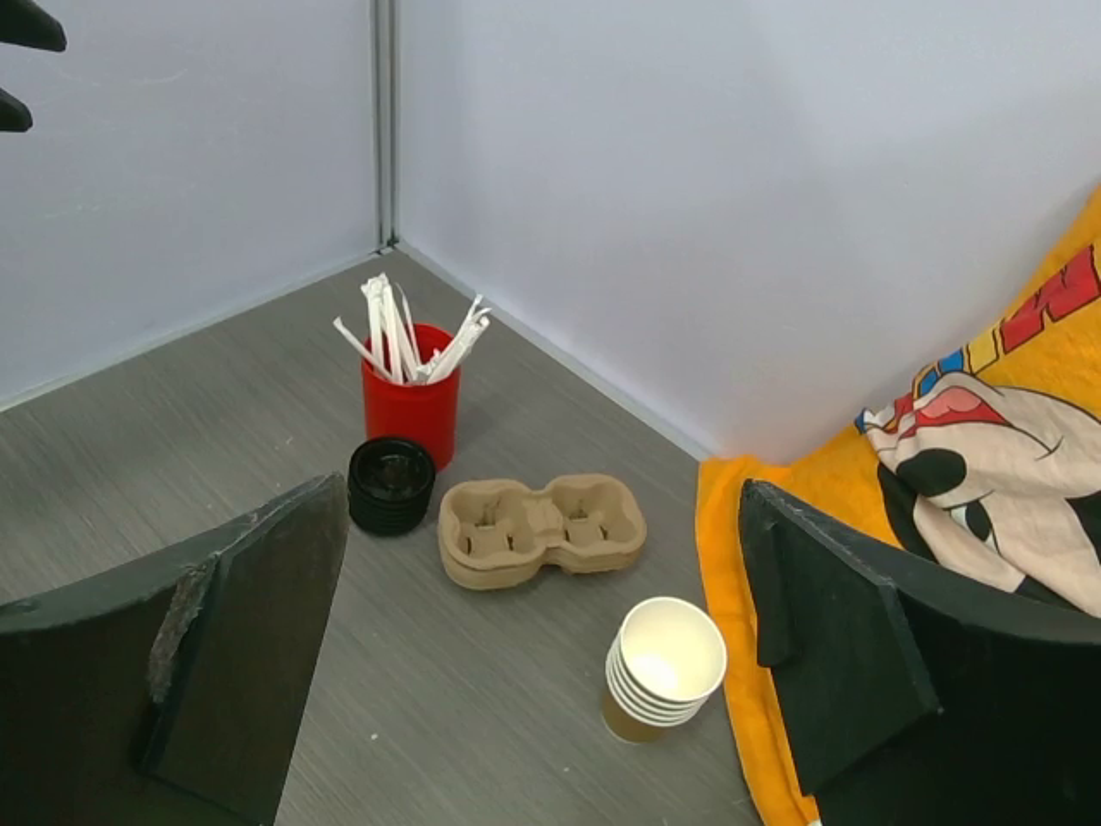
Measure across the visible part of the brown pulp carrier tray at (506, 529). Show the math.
Physical size ~ 21.4 cm
Opposite edges: (439, 537), (643, 525)
Apparent size = sqrt((643 - 439)**2 + (537 - 525)**2) = 204 px
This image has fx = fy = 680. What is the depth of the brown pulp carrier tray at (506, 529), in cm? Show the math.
Depth = focal length * physical size / apparent size = 680 * 21.4 / 204 = 71.3 cm
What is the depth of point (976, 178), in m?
0.578
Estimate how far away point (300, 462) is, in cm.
78.7
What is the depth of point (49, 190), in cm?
74.6
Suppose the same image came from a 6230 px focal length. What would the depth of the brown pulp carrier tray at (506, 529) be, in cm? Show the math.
Depth = focal length * physical size / apparent size = 6230 * 21.4 / 204 = 653.5 cm
